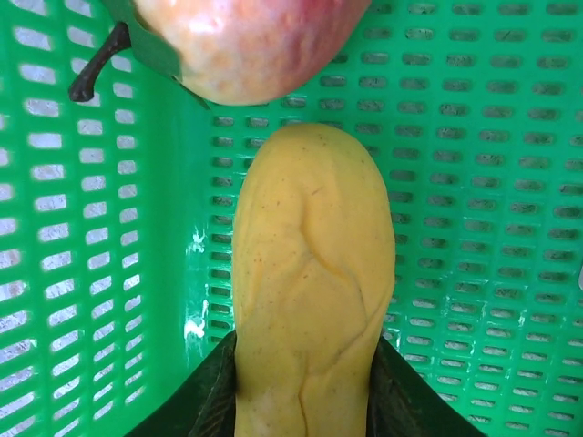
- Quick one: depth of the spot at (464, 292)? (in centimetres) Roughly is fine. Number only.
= 11
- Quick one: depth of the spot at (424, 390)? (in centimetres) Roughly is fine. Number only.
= 6
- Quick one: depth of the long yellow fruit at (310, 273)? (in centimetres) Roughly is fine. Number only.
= 7
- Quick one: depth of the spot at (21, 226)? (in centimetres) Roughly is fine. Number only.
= 8
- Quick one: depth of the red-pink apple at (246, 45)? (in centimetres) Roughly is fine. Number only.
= 7
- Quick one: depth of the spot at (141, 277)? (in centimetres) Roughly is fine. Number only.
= 12
